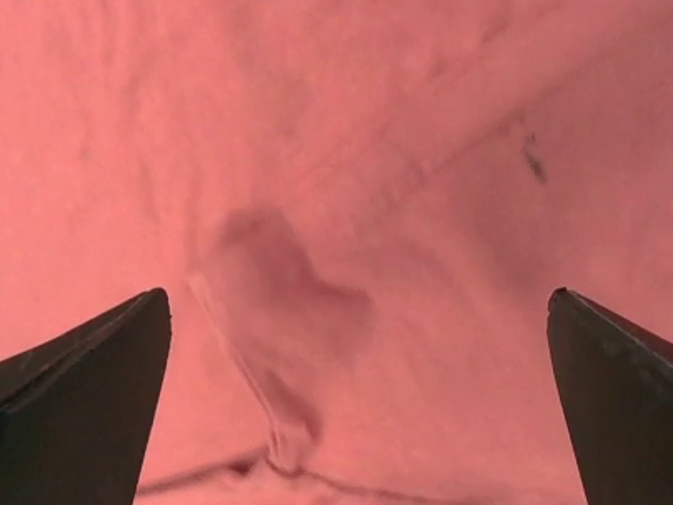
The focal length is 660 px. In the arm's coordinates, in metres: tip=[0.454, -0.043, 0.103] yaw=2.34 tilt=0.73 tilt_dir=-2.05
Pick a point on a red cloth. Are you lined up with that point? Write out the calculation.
Red cloth: pixel (358, 84)
Going straight down, the gripper lands at: (426, 234)
Error right in the picture ≈ -0.023 m
Error up in the picture ≈ 0.052 m
Picture right, in the arm's axes = (cos(yaw), sin(yaw)) = (cos(2.34), sin(2.34)) = (-0.696, 0.718)
Picture up, in the arm's axes = (-sin(yaw), cos(yaw)) = (-0.718, -0.696)
Move = error right × picture right + error up × picture up = -0.023 × (-0.696, 0.718) + 0.052 × (-0.718, -0.696) = (-0.021, -0.053) m
Goal = tip + move = (0.454, -0.043) + (-0.021, -0.053) = (0.433, -0.096) m
Length of the move = √((-0.021)² + (-0.053)²) = 0.057 m
Lined up (within 0.02 m)? 0.057 ≥ 0.02, so no
